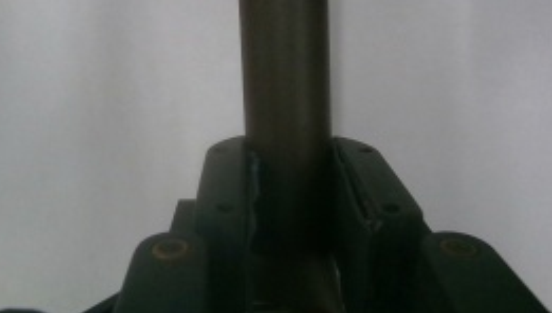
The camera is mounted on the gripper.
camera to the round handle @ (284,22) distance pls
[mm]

77 mm

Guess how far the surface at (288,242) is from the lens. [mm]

82 mm

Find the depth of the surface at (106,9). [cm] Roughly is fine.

18 cm

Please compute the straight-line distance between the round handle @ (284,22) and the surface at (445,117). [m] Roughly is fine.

0.13 m

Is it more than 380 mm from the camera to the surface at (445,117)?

no

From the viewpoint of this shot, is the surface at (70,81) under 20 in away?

yes

